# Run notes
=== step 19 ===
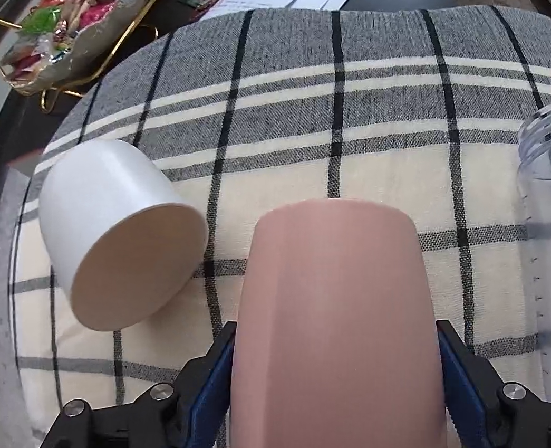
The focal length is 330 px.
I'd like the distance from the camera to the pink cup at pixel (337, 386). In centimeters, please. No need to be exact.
7
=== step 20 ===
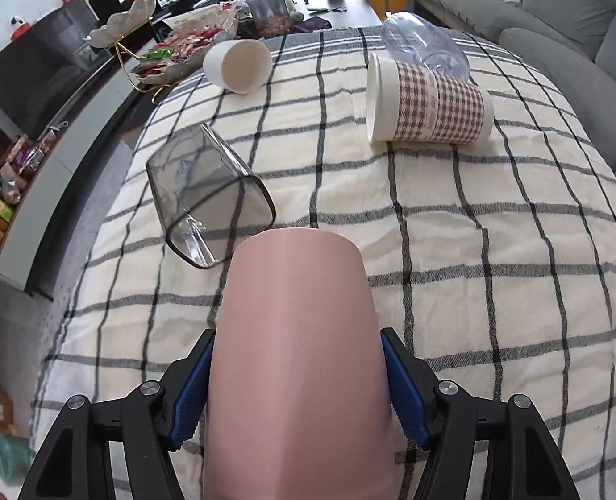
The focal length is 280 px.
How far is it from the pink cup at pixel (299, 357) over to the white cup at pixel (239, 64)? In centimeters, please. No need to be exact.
30
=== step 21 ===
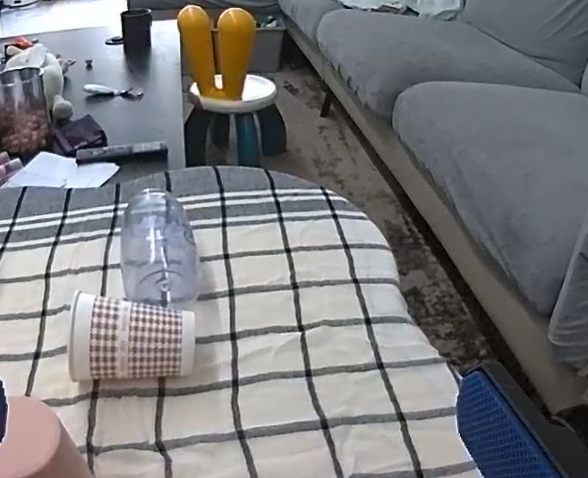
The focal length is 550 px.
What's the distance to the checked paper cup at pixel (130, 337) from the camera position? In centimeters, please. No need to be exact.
38
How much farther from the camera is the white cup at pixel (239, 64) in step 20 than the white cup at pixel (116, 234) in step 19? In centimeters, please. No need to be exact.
15
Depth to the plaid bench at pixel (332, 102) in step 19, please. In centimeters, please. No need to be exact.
16
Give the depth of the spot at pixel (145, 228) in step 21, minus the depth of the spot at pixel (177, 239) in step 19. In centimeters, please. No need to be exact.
35
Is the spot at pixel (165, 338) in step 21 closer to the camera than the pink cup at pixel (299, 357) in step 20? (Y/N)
N
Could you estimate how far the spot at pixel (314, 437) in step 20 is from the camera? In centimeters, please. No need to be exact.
6
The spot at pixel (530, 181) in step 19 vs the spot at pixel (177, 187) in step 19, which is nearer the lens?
spot at pixel (530, 181) in step 19
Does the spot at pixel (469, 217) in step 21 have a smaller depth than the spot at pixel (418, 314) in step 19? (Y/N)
N
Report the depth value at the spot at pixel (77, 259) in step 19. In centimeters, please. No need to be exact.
9
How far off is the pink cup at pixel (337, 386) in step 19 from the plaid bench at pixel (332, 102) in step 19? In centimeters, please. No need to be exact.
14
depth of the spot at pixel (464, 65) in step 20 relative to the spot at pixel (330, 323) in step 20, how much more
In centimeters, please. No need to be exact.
10
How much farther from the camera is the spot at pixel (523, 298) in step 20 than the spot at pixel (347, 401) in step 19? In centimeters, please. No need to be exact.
6
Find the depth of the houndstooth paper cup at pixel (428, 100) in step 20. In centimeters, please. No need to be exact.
15
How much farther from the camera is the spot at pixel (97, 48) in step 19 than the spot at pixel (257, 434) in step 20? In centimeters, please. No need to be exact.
22
